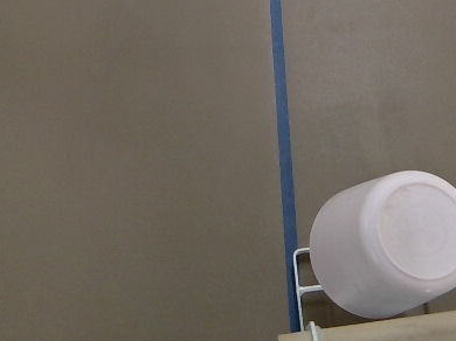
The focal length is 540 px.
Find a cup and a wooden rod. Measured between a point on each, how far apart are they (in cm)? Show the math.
Cup: at (394, 237), depth ≈ 24.7 cm
Wooden rod: at (439, 331), depth ≈ 21.4 cm
Gap in the image plane ≈ 3.0 cm
Depth gap = 24.7 − 21.4 = 3.3 cm
Straight-line distance = √(gap in the image plane² + depth gap²) = √(3.0² + 3.3²) = 4.5 cm
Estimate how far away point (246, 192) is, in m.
0.422
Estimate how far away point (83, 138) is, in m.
0.447
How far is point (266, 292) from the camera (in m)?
0.390
